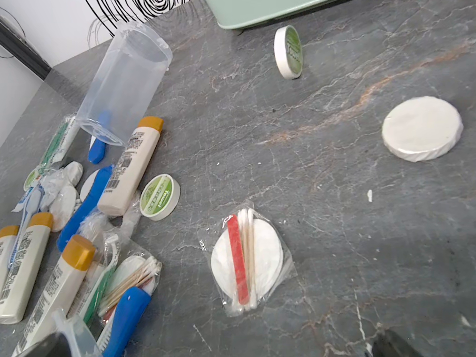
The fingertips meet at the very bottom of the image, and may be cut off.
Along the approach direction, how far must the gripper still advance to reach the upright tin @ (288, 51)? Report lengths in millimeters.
250mm
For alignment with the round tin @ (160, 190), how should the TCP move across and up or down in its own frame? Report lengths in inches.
Left: 2.6in, then down: 2.9in
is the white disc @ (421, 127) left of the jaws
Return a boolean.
False
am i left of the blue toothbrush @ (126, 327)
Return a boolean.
False
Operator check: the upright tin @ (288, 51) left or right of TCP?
Right
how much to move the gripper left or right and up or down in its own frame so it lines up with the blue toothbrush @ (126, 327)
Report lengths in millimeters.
Left: 78mm, then down: 132mm
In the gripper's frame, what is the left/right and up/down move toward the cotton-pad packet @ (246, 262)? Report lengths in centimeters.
Right: 1.6cm, then down: 7.5cm
